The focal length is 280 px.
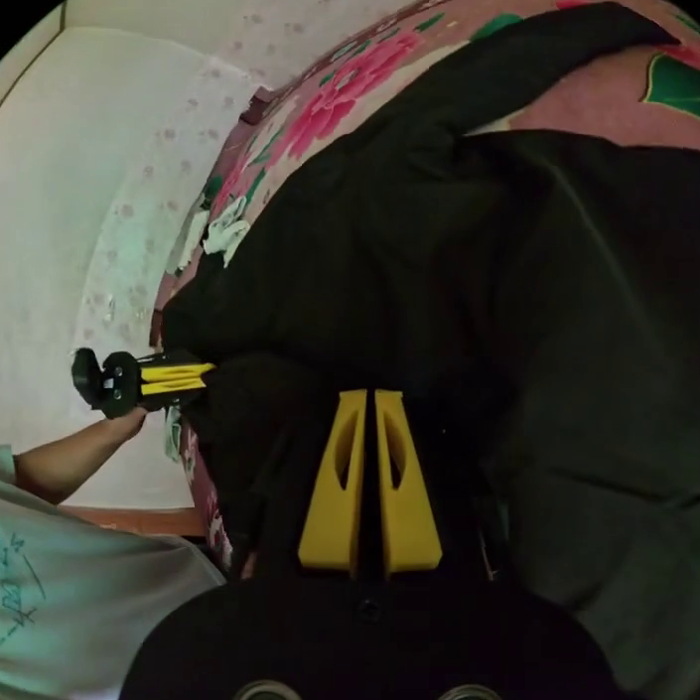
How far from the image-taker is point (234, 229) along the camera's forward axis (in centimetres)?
73.5

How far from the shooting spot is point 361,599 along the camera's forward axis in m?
0.04

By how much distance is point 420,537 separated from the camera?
57 mm

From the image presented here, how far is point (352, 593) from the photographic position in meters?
0.04
